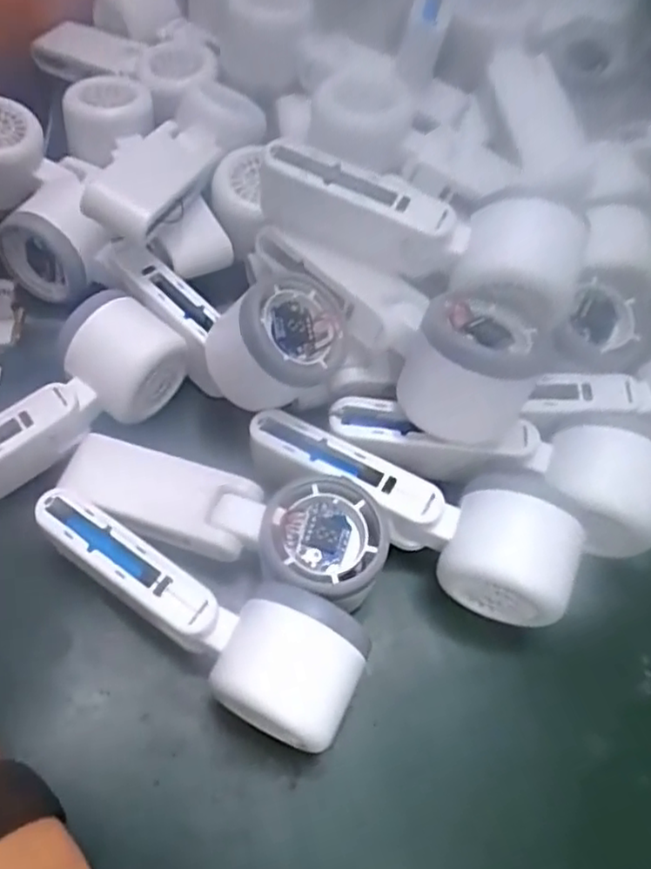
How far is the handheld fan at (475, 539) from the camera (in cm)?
34.7
